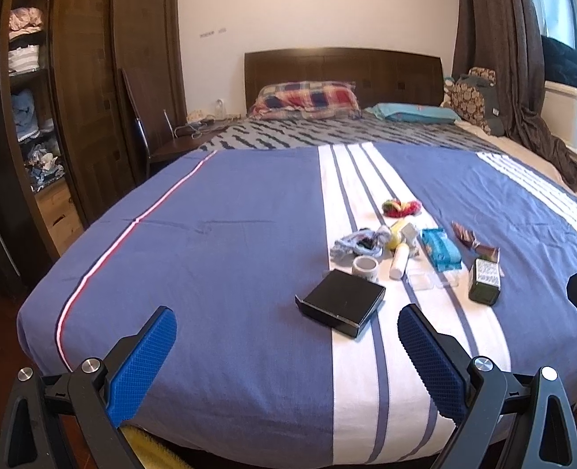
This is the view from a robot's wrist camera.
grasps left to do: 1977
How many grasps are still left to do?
There are 1977 grasps left to do.
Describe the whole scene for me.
It's a bedroom with a large bed under a blue cover with white stripes, and a group of small items sits on it. There's an open wardrobe with clothes on the left, pillows by a dark headboard at the back, and a curtained window on the right. Two gripper fingers with blue inner pads reach in from the bottom corners.
Which is closer to the camera if you compare the flat black box at 342,302 and the blue-and-white striped bed at 222,256? Reply in plain English.
The flat black box, it seems.
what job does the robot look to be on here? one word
Tidying
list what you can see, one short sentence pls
I can see a bed with a striped cover, a black box, a small pile of mixed items, pillows, a wardrobe with clothes, a chair, curtains and two gripper fingers.
